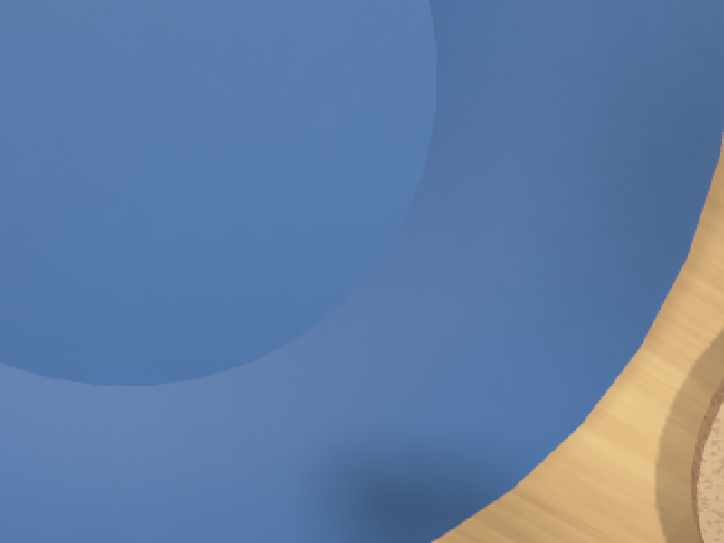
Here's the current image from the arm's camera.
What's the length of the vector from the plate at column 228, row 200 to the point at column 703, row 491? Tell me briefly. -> The plate at column 228, row 200 and the point at column 703, row 491 are 3.7 inches apart.
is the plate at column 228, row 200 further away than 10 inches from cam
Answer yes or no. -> No.
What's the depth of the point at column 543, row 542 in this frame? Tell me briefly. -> The range from the camera to the point at column 543, row 542 is 7.3 inches.
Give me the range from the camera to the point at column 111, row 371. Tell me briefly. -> The distance from the camera to the point at column 111, row 371 is 6.6 inches.
